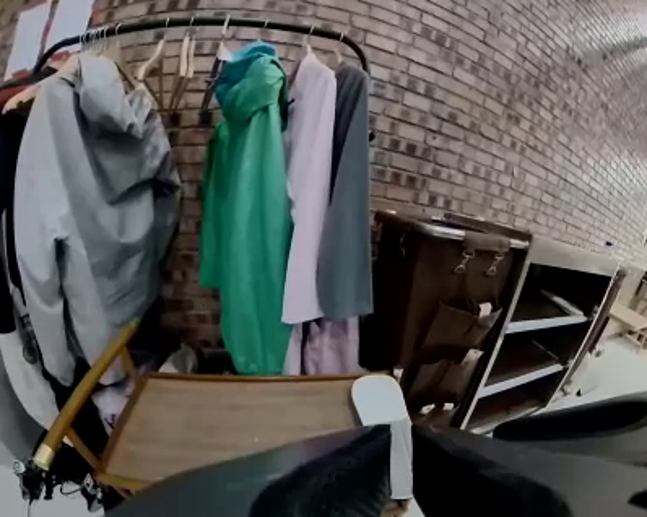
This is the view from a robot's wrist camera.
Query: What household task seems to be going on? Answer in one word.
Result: Laundry
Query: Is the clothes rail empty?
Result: No, several garments are hanging on it.
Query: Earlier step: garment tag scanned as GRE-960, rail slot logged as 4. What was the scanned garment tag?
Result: It was GRE-960.
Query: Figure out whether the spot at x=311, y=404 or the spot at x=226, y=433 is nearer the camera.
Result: The spot at x=226, y=433 and the spot at x=311, y=404 differ in depth, and the closer of them is the spot at x=226, y=433.
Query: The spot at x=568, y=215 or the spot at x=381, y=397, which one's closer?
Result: In the comparison between the spot at x=381, y=397 and the spot at x=568, y=215, the closer to the camera is the spot at x=381, y=397.
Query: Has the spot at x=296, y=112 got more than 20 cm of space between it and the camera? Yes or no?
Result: Yes
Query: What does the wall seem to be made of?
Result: The wall seems to be made of bricks.
